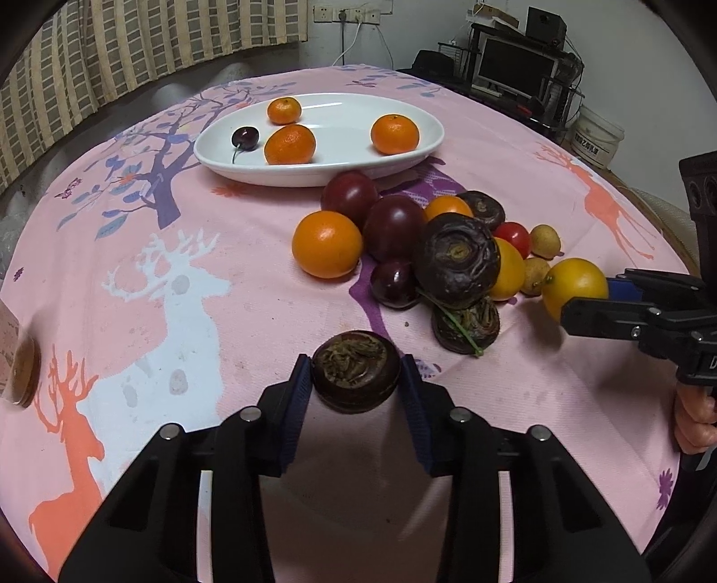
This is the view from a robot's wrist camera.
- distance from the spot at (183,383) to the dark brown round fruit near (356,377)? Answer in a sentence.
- The distance separating the spot at (183,383) and the dark brown round fruit near (356,377) is roughly 9.0 cm.
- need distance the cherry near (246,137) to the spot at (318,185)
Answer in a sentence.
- The Euclidean distance from the cherry near (246,137) to the spot at (318,185) measures 12.4 cm.
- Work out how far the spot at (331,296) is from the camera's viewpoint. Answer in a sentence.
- In this image, the depth of the spot at (331,296) is roughly 15.1 cm.
